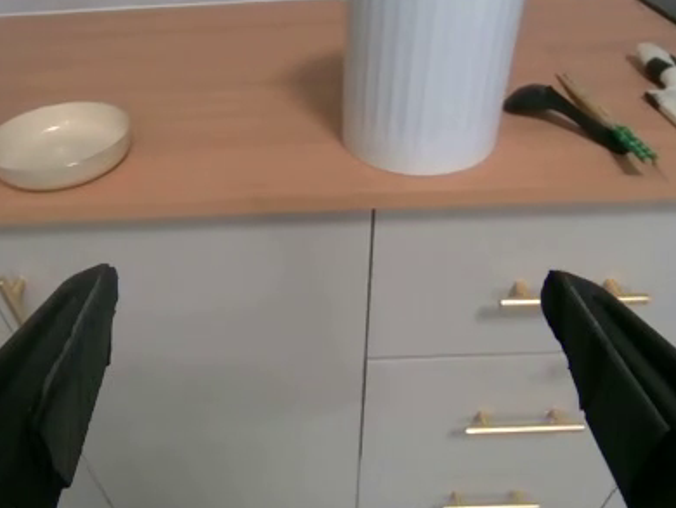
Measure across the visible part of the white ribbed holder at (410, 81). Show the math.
Actual size: about 12.5 cm
Edges: (344, 81), (507, 81)
Size in pixels = 507 - 344 = 163 px
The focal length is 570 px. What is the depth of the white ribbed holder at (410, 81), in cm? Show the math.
Distance from the camera = focal length * actual size / size in pixels = 570 * 12.5 / 163 = 43.7 cm
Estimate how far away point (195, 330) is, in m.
0.58
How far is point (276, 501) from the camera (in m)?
0.85
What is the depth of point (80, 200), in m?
0.45
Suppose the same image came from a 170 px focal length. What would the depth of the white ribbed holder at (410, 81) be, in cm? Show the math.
Distance from the camera = focal length * actual size / size in pixels = 170 * 12.5 / 163 = 13.0 cm
